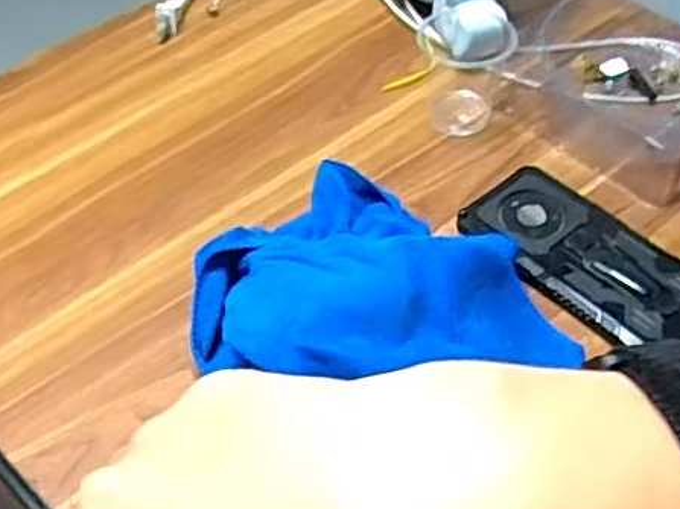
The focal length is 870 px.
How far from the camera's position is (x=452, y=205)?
2.019 ft

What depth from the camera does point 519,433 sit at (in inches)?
6.61

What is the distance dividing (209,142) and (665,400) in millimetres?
522

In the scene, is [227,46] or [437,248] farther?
[227,46]

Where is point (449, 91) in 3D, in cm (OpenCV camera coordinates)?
(8.7, -12.9, 69.3)

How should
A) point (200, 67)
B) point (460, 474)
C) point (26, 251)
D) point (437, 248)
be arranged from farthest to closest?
point (200, 67)
point (26, 251)
point (437, 248)
point (460, 474)

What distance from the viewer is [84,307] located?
0.566 metres

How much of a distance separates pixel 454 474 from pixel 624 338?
39.5 cm

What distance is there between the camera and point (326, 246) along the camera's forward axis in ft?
1.687

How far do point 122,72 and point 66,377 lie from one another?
0.305 meters

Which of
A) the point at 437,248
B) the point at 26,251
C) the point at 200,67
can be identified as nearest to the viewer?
the point at 437,248

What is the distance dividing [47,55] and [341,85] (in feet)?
0.858

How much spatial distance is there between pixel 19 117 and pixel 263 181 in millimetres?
219

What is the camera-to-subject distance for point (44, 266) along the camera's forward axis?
0.588m

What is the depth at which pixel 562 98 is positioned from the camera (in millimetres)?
701

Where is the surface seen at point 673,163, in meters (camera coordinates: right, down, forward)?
(0.233, -0.064, 0.615)

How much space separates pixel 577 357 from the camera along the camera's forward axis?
519mm

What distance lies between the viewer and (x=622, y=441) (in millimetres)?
173

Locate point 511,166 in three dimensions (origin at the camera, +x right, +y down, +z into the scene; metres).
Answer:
(0.126, -0.064, 0.640)

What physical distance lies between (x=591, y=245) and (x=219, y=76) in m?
0.332

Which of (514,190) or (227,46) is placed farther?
(227,46)

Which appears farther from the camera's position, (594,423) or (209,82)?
(209,82)

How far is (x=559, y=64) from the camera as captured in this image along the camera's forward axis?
71.1 cm
